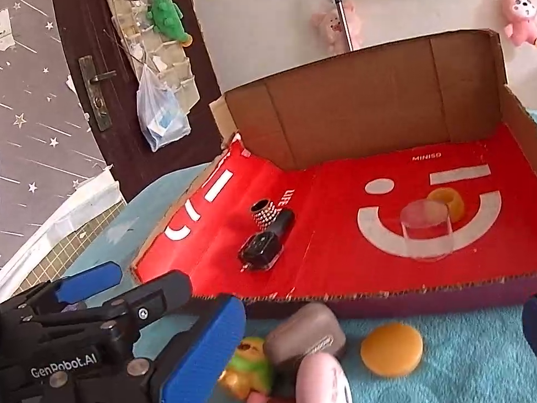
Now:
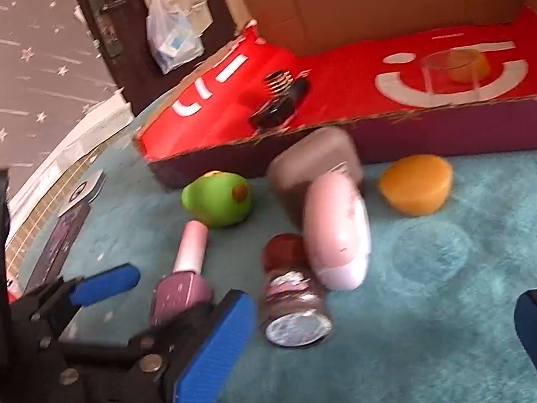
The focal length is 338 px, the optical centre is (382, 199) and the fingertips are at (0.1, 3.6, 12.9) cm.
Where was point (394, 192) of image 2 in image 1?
[372, 362]
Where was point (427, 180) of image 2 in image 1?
[402, 354]
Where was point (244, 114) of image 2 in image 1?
[232, 242]
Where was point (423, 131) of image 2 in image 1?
[399, 301]
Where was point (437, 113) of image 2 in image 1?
[410, 296]
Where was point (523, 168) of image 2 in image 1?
[489, 328]
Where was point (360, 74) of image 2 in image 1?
[342, 206]
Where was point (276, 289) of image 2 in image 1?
out of view
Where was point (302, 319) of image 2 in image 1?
out of view
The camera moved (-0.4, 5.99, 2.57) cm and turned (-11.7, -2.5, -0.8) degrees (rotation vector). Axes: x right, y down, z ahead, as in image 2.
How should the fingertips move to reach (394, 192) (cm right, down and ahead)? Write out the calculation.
In image 1: (372, 362)
Lens distortion: too large to triangulate
Depth ~ 16.9 cm
Right of the camera = (x - centre x) * depth / focal length = (394 - 382) * 16.9 / 338 = 0.6 cm
Down from the camera = (y - centre y) * depth / focal length = (192 - 199) * 16.9 / 338 = -0.3 cm
From the fingertips = (right, down, depth) - fingertips = (0.6, -0.3, 16.9) - (0.1, 3.6, 12.9) = (0.5, -3.9, 4.0) cm
Between the fingers? no
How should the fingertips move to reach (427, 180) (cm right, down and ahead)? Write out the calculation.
In image 1: (402, 354)
Lens distortion: too large to triangulate
Depth ~ 16.8 cm
Right of the camera = (x - centre x) * depth / focal length = (427 - 382) * 16.8 / 338 = 2.2 cm
Down from the camera = (y - centre y) * depth / focal length = (180 - 199) * 16.8 / 338 = -0.9 cm
From the fingertips = (right, down, depth) - fingertips = (2.2, -0.9, 16.8) - (0.1, 3.6, 12.9) = (2.1, -4.5, 3.9) cm
Between the fingers? no
